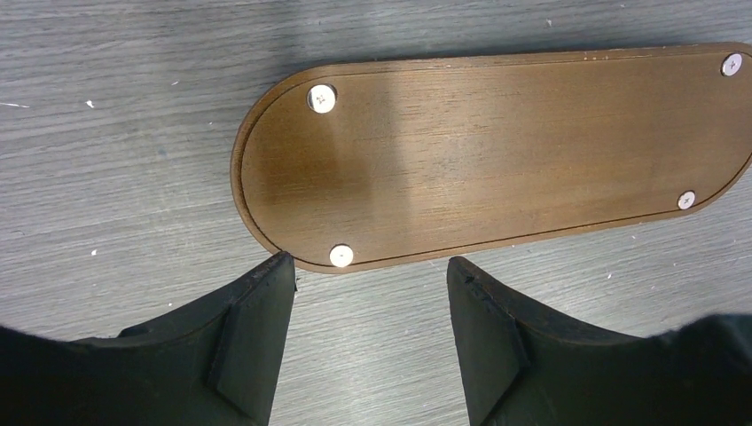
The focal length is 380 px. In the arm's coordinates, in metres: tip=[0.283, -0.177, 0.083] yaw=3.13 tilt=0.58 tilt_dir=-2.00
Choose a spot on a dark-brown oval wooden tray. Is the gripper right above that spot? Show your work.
Dark-brown oval wooden tray: pixel (471, 154)
Where the gripper would land: (348, 224)
Offset right in the picture ≈ 0.062 m
Offset up in the picture ≈ 0.032 m
Picture right, in the arm's axes = (cos(yaw), sin(yaw)) = (cos(3.13), sin(3.13)) = (-1.000, 0.012)
Picture up, in the arm's axes = (-sin(yaw), cos(yaw)) = (-0.012, -1.000)
Move = offset right × picture right + offset up × picture up = 0.062 × (-1.000, 0.012) + 0.032 × (-0.012, -1.000) = (-0.062, -0.031) m
New position = tip + move = (0.283, -0.177) + (-0.062, -0.031) = (0.221, -0.208) m
Length of the move = √((-0.062)² + (-0.031)²) = 0.069 m
Lined up (within 0.02 m)? 0.069 ≥ 0.02, so no
